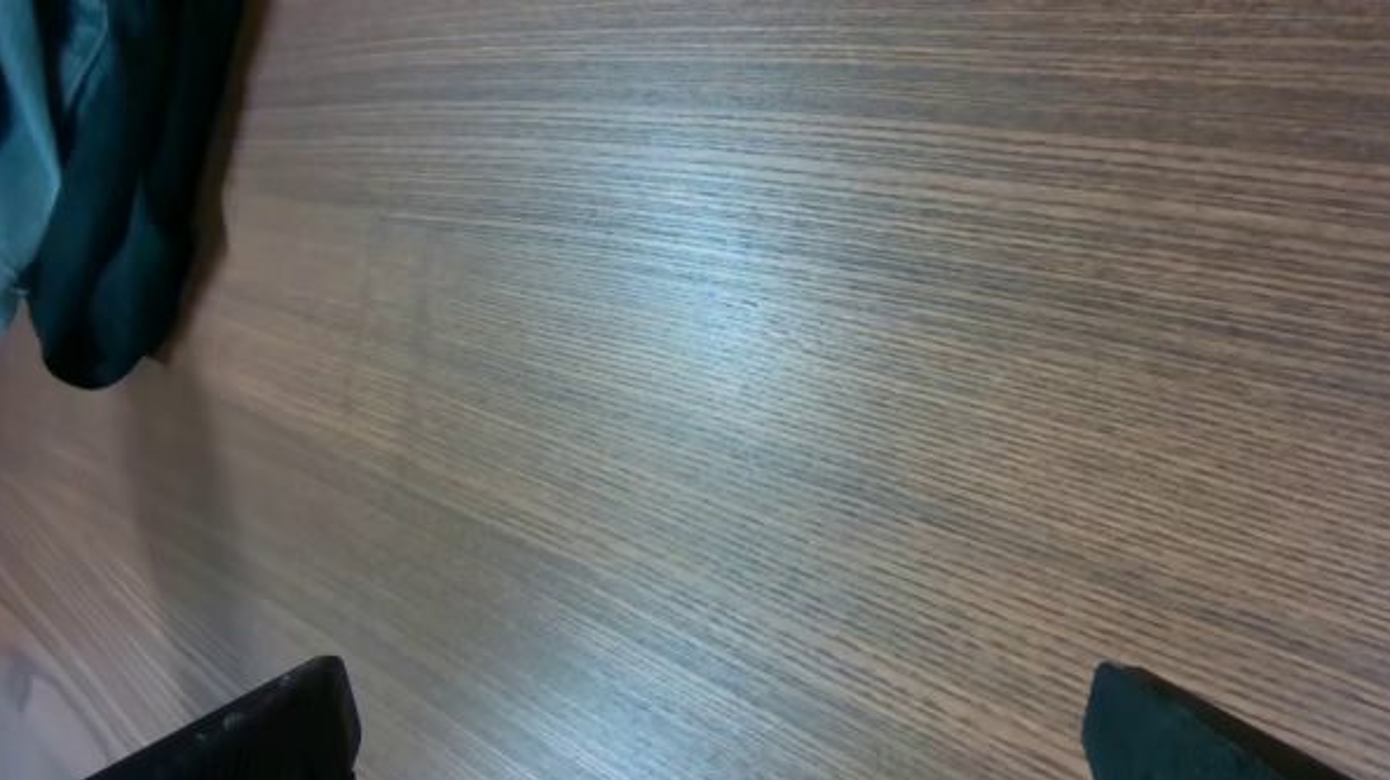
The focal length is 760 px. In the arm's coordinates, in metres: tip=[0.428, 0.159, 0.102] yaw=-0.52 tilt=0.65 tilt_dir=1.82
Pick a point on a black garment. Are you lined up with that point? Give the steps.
Black garment: at (106, 272)
Where the gripper would land if it went straight down: (945, 567)
Offset right in the image ≈ -0.397 m
Offset up in the image ≈ 0.112 m
Image right, in the arm's axes = (cos(yaw), sin(yaw)) = (cos(-0.52), sin(-0.52)) = (0.868, -0.497)
Image up, in the arm's axes = (-sin(yaw), cos(yaw)) = (0.497, 0.868)
Move = offset right × image right + offset up × image up = -0.397 × (0.868, -0.497) + 0.112 × (0.497, 0.868) = (-0.289, 0.295) m
New position = tip + move = (0.428, 0.159) + (-0.289, 0.295) = (0.139, 0.454) m
Distance to move = √((-0.289)² + 0.295²) = 0.413 m
Lined up (within 0.02 m)? 0.413 ≥ 0.02, so no
